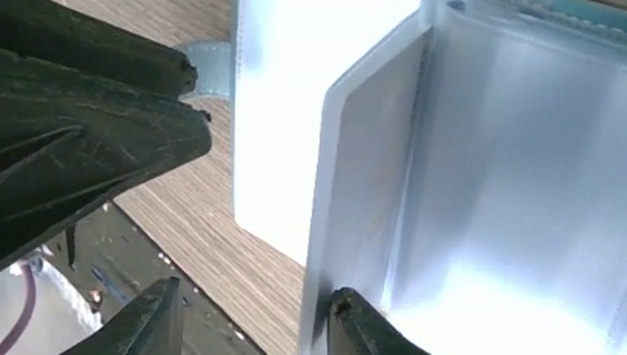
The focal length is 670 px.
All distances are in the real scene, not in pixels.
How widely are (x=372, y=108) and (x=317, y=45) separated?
2.02 inches

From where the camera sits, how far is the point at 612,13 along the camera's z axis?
0.131m

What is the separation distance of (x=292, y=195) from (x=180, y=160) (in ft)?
0.146

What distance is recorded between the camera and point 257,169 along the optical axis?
8.59 inches

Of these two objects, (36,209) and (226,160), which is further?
(226,160)

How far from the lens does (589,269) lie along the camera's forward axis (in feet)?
0.470

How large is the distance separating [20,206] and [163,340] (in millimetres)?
75

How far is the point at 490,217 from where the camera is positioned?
156 millimetres

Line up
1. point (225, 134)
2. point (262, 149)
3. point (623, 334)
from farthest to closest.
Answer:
point (225, 134), point (262, 149), point (623, 334)

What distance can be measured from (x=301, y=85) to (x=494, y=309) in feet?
0.259

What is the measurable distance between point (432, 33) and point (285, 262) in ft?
0.382

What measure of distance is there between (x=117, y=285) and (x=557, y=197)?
0.946 ft

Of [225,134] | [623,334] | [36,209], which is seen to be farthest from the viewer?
[225,134]

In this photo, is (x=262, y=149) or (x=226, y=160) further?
(x=226, y=160)

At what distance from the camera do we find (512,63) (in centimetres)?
14.2

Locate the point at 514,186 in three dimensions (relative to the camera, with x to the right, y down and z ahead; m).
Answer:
(0.044, 0.002, 0.150)

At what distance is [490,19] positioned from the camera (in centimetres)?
14.4

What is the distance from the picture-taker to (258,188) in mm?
221

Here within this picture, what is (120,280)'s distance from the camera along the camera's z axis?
36.6 cm

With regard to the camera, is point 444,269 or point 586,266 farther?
point 444,269

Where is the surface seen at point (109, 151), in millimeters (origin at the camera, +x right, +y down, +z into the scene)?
(-52, -7, 167)

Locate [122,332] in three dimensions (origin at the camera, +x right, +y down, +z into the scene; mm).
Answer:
(-31, 25, 105)

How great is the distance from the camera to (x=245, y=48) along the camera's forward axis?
20.2cm
